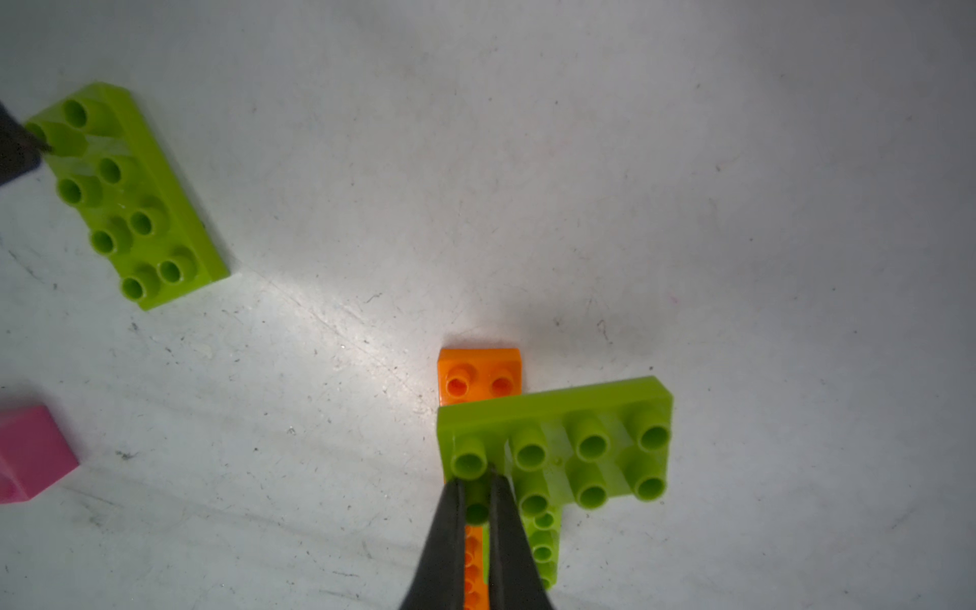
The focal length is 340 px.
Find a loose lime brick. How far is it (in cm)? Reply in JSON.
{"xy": [132, 195], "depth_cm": 11.4}
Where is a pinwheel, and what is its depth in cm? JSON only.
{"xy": [554, 422], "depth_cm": 9.2}
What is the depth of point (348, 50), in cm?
10.8
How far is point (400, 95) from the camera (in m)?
0.111
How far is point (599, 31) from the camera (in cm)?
10.5
